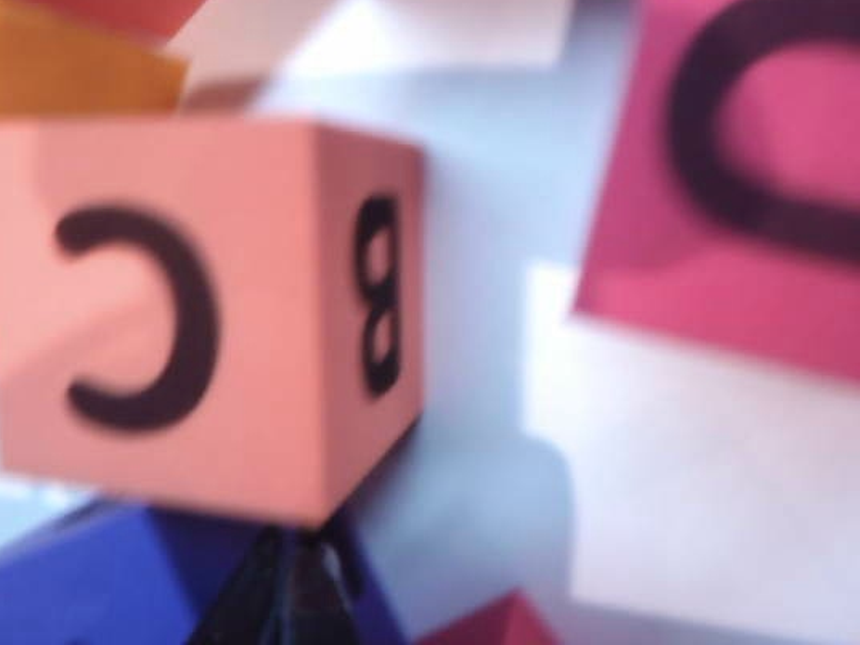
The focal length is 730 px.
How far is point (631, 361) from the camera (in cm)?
12.2
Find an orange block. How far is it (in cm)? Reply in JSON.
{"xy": [206, 279], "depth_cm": 9.0}
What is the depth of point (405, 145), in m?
0.117
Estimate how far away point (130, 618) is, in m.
0.100
